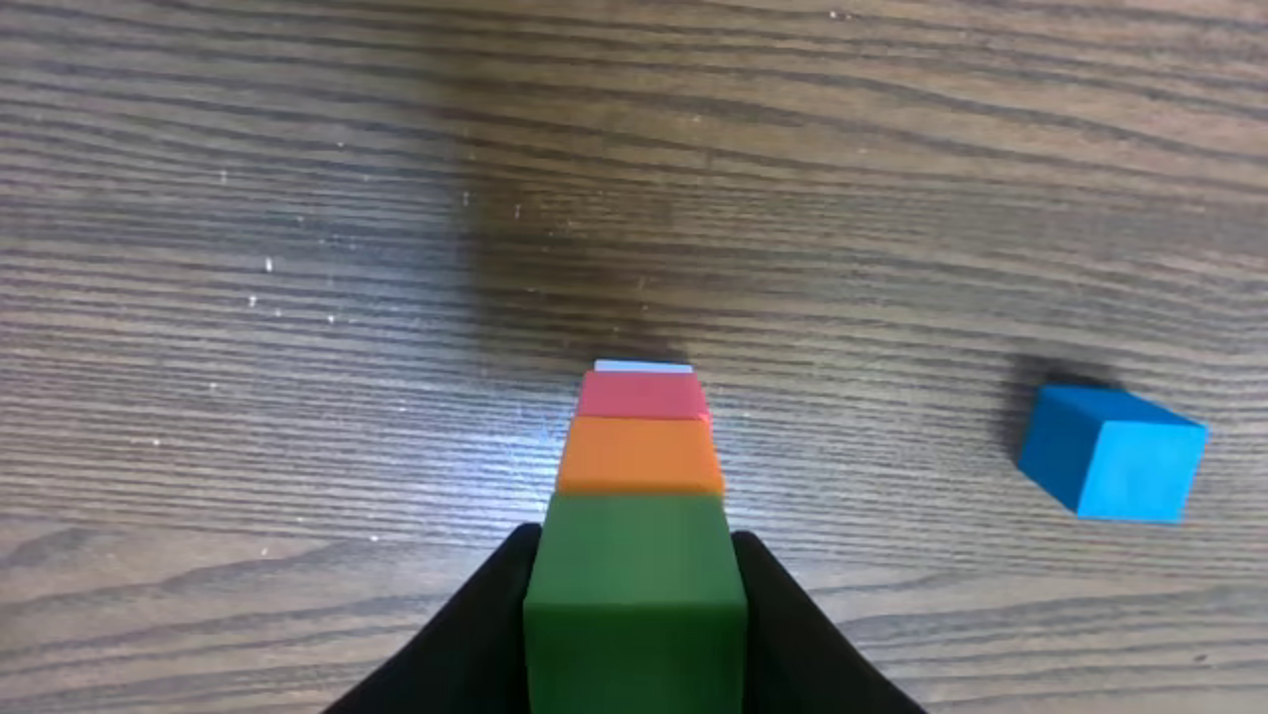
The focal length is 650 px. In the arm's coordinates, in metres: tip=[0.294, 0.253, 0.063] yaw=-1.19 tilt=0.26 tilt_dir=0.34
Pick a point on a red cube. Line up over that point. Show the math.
Red cube: at (642, 393)
Where the gripper would land: (632, 563)
Error right in the image ≈ 0.001 m
Error up in the image ≈ 0.017 m
Image right, in the arm's axes = (cos(yaw), sin(yaw)) = (cos(-1.19), sin(-1.19)) = (0.372, -0.928)
Image up, in the arm's axes = (-sin(yaw), cos(yaw)) = (0.928, 0.372)
Move = error right · image right + error up · image up = 0.001 · (0.372, -0.928) + 0.017 · (0.928, 0.372) = (0.016, 0.005) m
Target = tip + move = (0.294, 0.253) + (0.016, 0.005) = (0.310, 0.258) m
Distance to move = √(0.016² + 0.005²) = 0.017 m
Lined up before the move (within 0.02 m)? 0.017 < 0.02, so yes
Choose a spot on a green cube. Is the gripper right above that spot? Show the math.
Green cube: at (634, 619)
Where the gripper would land: (632, 563)
Error right in the image ≈ 0.000 m
Error up in the image ≈ 0.009 m, ignoring height (the point only appears below the landing spot because of the viewpoint)
Image right, in the arm's axes = (cos(yaw), sin(yaw)) = (cos(-1.19), sin(-1.19)) = (0.372, -0.928)
Image up, in the arm's axes = (-sin(yaw), cos(yaw)) = (0.928, 0.372)
Move = error right · image right + error up · image up = 0.000 · (0.372, -0.928) + 0.009 · (0.928, 0.372) = (0.008, 0.003) m
Target = tip + move = (0.294, 0.253) + (0.008, 0.003) = (0.302, 0.256) m
Distance to move = √(0.008² + 0.003²) = 0.009 m
Lined up (within 0.02 m)? 0.009 < 0.02, so yes
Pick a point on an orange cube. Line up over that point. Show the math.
Orange cube: at (642, 457)
Where the gripper would land: (632, 563)
Error right in the image ≈ 0.001 m
Error up in the image ≈ 0.014 m
Image right, in the arm's axes = (cos(yaw), sin(yaw)) = (cos(-1.19), sin(-1.19)) = (0.372, -0.928)
Image up, in the arm's axes = (-sin(yaw), cos(yaw)) = (0.928, 0.372)
Move = error right · image right + error up · image up = 0.001 · (0.372, -0.928) + 0.014 · (0.928, 0.372) = (0.013, 0.004) m
Target = tip + move = (0.294, 0.253) + (0.013, 0.004) = (0.307, 0.257) m
Distance to move = √(0.013² + 0.004²) = 0.014 m
Lined up before the move (within 0.02 m)? 0.014 < 0.02, so yes
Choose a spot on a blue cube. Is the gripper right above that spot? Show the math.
Blue cube: at (1114, 451)
Where the gripper would land: (632, 563)
Error right in the image ≈ 0.115 m
Error up in the image ≈ -0.001 m
Image right, in the arm's axes = (cos(yaw), sin(yaw)) = (cos(-1.19), sin(-1.19)) = (0.372, -0.928)
Image up, in the arm's axes = (-sin(yaw), cos(yaw)) = (0.928, 0.372)
Move = error right · image right + error up · image up = 0.115 · (0.372, -0.928) + (-0.001) · (0.928, 0.372) = (0.042, -0.107) m
Target = tip + move = (0.294, 0.253) + (0.042, -0.107) = (0.336, 0.146) m
Distance to move = √(0.042² + (-0.107)²) = 0.115 m
Lined up (within 0.02 m)? 0.115 ≥ 0.02, so no
